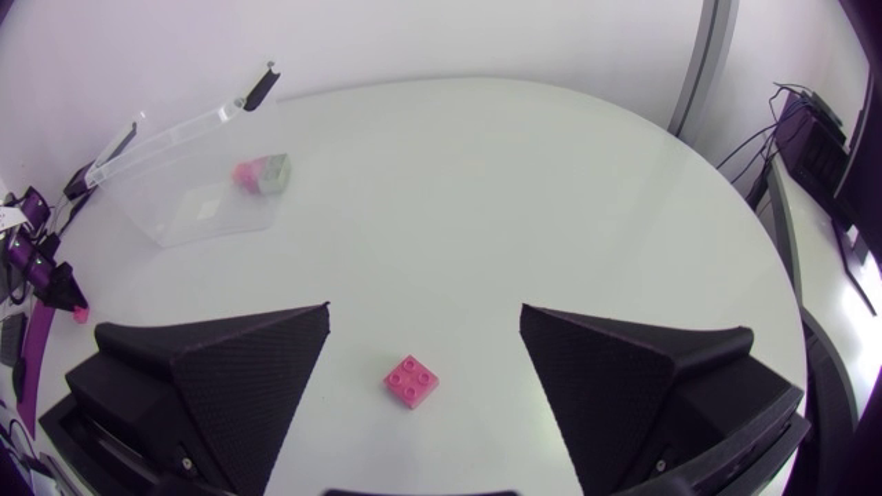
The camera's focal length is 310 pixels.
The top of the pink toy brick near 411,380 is 0.02 metres above the table.
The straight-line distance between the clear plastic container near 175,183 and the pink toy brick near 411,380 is 0.33 metres.
